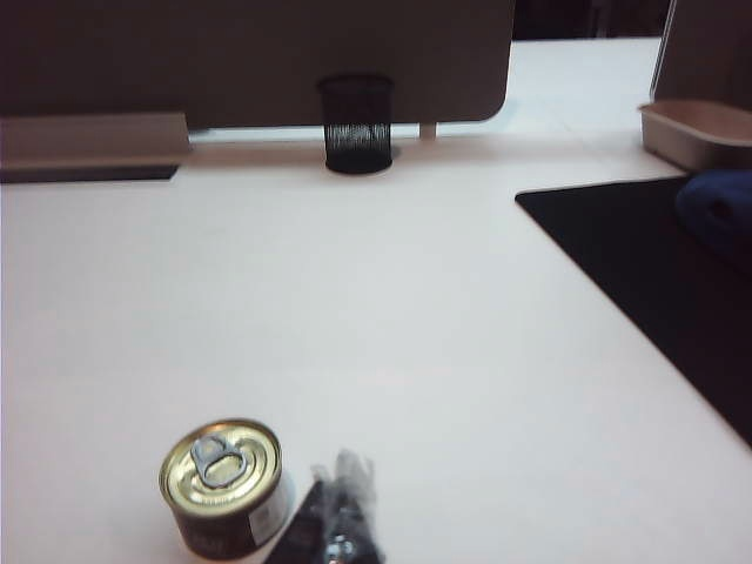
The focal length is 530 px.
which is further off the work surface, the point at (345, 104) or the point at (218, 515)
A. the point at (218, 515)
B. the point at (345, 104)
B
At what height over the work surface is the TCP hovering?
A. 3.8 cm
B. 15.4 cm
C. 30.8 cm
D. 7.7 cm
B
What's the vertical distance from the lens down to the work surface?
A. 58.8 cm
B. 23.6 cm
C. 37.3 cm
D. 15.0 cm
B
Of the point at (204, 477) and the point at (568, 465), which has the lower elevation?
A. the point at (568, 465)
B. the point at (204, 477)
A
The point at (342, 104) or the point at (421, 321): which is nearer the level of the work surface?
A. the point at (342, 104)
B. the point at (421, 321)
B
